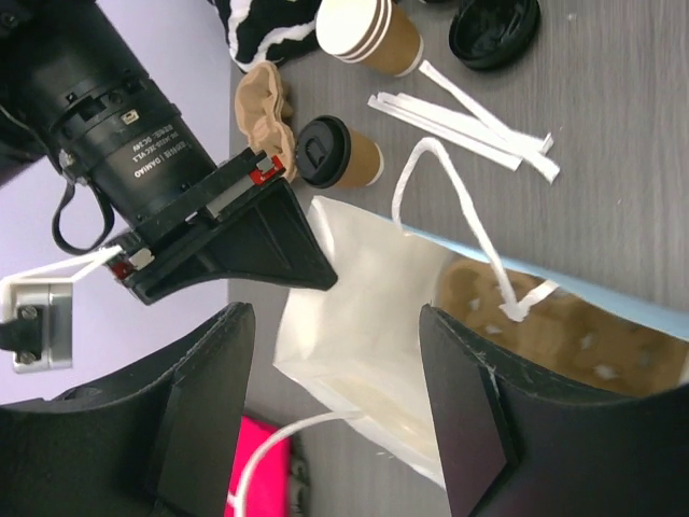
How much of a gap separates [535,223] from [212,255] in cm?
34.6

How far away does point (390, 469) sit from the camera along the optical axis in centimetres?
55.4

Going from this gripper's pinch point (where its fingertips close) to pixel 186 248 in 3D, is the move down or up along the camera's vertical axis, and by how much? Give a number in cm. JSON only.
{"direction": "up", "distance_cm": 2.5}

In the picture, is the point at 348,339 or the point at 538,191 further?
the point at 538,191

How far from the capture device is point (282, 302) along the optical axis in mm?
705

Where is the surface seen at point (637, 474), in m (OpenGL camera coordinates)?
(0.032, -0.023, -0.046)

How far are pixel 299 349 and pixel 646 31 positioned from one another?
16.36 inches

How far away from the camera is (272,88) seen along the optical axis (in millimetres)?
650

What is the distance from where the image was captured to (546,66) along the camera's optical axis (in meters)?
0.435

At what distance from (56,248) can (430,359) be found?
652mm

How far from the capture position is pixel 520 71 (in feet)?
1.482

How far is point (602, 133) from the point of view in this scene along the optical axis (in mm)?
401

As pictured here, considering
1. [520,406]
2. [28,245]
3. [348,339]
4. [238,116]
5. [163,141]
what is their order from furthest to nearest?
[238,116] > [28,245] > [348,339] > [163,141] > [520,406]

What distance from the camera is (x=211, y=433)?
100 millimetres

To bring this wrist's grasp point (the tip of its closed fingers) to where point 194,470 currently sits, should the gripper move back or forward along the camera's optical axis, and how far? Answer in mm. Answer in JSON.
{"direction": "back", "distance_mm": 61}

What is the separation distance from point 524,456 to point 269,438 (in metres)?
0.642

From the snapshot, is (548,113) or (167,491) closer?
(167,491)

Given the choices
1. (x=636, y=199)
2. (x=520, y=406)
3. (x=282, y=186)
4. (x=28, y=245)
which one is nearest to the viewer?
(x=520, y=406)

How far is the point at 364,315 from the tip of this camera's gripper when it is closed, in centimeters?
16.0

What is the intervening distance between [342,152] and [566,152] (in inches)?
9.38

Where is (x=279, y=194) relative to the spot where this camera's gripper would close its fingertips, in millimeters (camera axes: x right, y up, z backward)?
(-35, 57, -97)

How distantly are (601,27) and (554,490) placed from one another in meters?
0.479

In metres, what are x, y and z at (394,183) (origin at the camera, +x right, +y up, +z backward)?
(0.064, 0.102, -0.559)

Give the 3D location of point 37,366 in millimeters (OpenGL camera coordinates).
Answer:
(-136, -46, -183)

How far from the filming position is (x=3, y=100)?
7.69 inches

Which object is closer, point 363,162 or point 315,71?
point 363,162

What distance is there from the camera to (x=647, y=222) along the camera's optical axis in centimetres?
37.6
